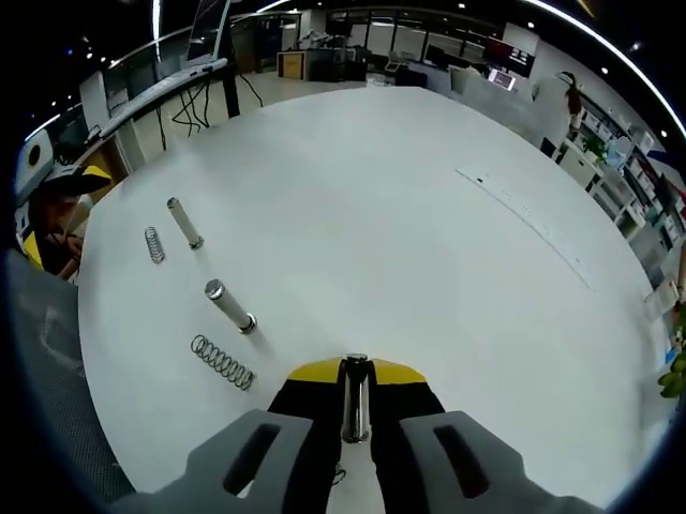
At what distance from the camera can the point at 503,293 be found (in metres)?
0.188

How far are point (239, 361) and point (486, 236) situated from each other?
27.5 centimetres

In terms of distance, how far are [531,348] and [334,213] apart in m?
0.241

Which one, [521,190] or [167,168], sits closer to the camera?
[167,168]

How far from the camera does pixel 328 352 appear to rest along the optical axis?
0.489ft

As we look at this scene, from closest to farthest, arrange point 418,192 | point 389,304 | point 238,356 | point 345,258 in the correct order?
point 238,356 → point 389,304 → point 345,258 → point 418,192

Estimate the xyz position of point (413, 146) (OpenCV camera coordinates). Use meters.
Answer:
(0.103, -0.194, 0.339)

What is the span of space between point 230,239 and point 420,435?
0.702ft

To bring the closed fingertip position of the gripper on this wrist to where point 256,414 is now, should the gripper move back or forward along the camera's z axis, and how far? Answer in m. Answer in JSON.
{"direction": "back", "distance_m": 0.071}

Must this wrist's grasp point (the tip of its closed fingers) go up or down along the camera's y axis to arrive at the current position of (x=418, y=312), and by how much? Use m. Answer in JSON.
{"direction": "up", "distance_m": 0.021}

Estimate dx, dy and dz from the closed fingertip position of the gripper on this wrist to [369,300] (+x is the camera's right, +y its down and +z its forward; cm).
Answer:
(0.9, -3.1, 5.0)

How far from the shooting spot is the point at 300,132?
1.105 ft

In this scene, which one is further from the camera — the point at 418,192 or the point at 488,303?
the point at 418,192

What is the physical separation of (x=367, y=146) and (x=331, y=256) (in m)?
0.217

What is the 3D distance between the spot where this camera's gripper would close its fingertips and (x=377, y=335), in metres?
0.037

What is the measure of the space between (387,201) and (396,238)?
53mm

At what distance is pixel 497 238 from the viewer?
0.760 feet

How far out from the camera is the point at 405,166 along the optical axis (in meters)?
0.295

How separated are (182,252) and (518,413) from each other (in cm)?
34.9

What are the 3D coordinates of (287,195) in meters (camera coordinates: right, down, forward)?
(-0.071, -0.072, 0.237)

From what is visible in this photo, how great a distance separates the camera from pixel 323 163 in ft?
0.917

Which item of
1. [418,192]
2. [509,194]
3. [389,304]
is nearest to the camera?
[389,304]

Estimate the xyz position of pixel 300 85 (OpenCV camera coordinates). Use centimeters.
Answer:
(-103.2, -353.2, 346.5)

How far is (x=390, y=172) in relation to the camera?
279 mm

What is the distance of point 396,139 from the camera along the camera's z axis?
34.6 centimetres

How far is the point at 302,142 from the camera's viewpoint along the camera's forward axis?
31.3 cm
